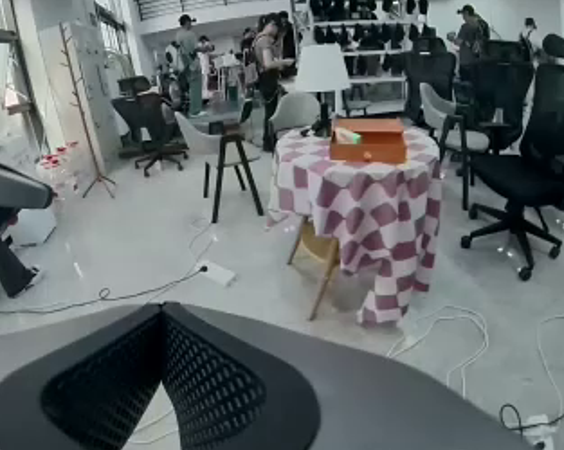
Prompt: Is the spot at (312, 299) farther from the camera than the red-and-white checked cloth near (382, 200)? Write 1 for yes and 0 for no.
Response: 1

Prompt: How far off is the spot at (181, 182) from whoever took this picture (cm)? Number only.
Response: 247.2

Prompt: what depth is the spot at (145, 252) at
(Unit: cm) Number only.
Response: 159.5

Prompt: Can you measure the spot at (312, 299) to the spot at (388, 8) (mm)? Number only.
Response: 3928

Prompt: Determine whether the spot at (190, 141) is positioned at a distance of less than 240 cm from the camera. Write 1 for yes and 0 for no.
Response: 1

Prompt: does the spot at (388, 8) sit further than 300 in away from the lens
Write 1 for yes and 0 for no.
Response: 0

